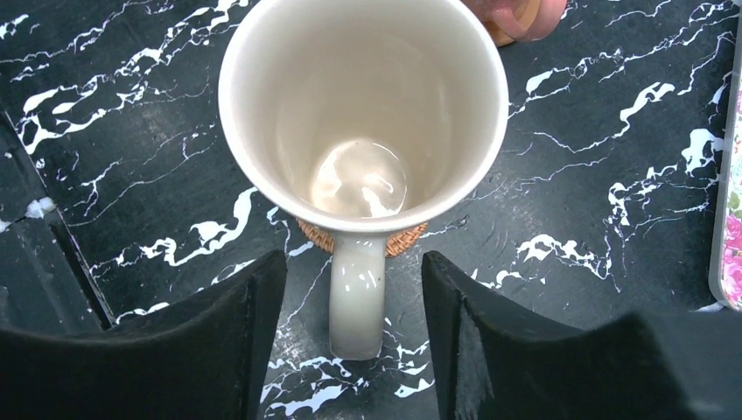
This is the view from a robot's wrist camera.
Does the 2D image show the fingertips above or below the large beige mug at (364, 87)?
In the 2D image, the fingertips are below the large beige mug at (364, 87).

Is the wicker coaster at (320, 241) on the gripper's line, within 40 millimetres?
no

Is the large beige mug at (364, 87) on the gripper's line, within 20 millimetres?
no

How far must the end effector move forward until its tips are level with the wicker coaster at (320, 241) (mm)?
Around 65 millimetres to go.

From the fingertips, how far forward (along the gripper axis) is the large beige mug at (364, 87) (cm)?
7.0 centimetres more.

